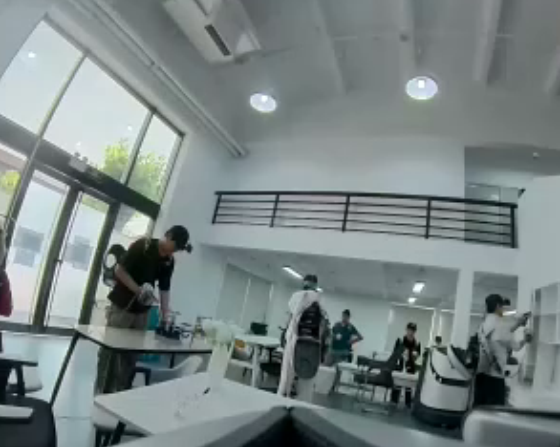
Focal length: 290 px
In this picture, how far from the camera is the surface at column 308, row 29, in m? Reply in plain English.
It's about 4.76 meters away.

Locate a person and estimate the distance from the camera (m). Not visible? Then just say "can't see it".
column 148, row 277, 2.25 meters

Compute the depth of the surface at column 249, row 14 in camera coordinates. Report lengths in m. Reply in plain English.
The surface at column 249, row 14 sits about 4.61 meters away.

